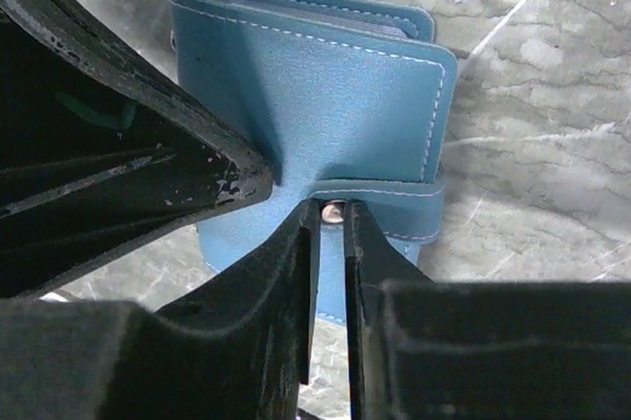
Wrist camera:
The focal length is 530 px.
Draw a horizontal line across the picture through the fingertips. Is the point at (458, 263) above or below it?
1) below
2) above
1)
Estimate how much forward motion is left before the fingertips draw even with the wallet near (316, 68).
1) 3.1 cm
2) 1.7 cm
2)
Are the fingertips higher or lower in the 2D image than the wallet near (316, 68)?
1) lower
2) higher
1)
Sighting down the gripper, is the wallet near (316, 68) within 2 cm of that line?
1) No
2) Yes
1)
